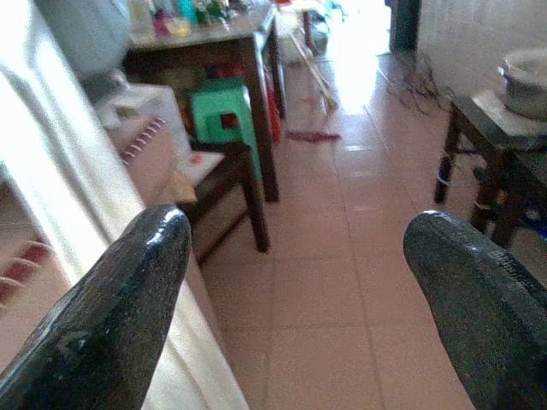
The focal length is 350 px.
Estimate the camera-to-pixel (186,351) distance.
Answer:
40.8 cm
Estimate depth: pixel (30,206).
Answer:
25.9 cm
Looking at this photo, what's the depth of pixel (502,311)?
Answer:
6.5 cm
